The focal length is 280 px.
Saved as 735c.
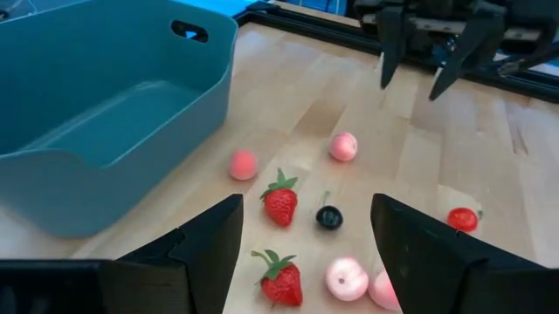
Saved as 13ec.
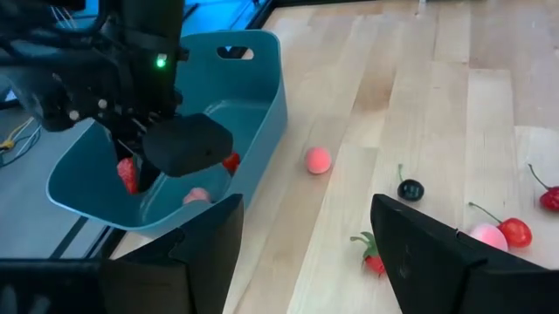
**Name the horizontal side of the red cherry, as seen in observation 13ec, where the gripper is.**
left

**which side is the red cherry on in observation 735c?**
right

